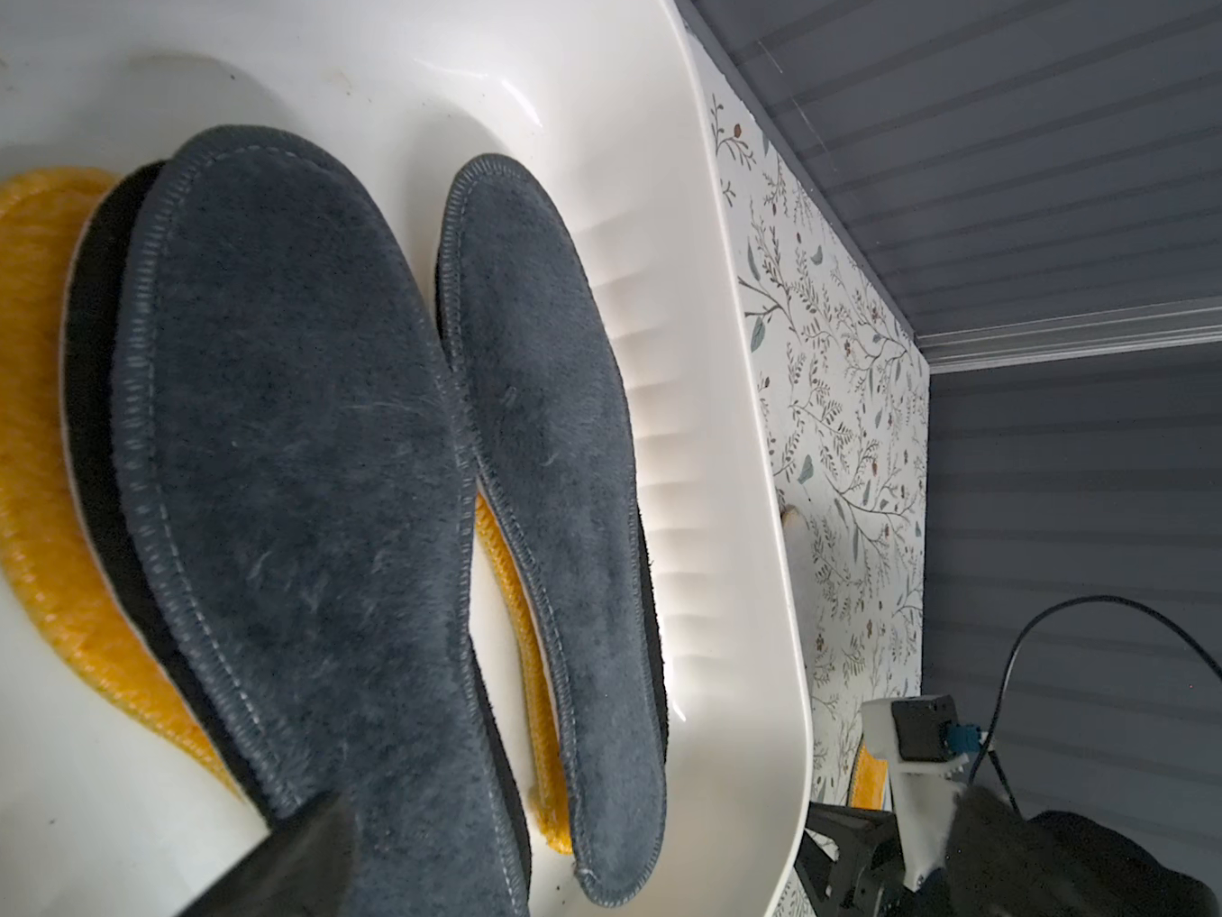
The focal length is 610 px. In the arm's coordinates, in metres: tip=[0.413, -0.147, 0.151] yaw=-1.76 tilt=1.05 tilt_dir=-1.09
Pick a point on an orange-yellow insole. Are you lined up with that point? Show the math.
Orange-yellow insole: at (3, 290)
Spot straight below the gripper: (345, 719)
Offset right in the picture ~ -0.063 m
Offset up in the picture ~ 0.089 m
Picture right, in the arm's axes = (cos(yaw), sin(yaw)) = (cos(-1.76), sin(-1.76)) = (-0.188, -0.982)
Picture up, in the arm's axes = (-sin(yaw), cos(yaw)) = (0.982, -0.188)
Move = offset right * picture right + offset up * picture up = -0.063 * (-0.188, -0.982) + 0.089 * (0.982, -0.188) = (0.099, 0.045) m
Target = tip + move = (0.413, -0.147) + (0.099, 0.045) = (0.512, -0.102) m
Distance to move = sqrt(0.099**2 + 0.045**2) = 0.109 m
Lined up (within 0.02 m)? 0.109 >= 0.02, so no
